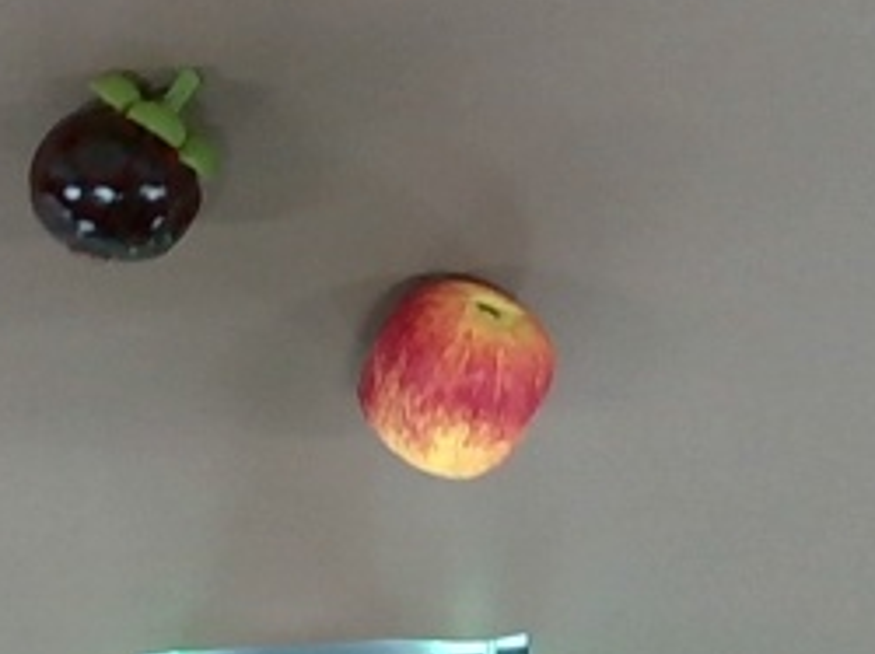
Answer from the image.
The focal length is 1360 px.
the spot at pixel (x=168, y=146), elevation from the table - 0.037 m
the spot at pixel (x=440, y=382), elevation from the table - 0.055 m
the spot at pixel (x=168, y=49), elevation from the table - 0.000 m
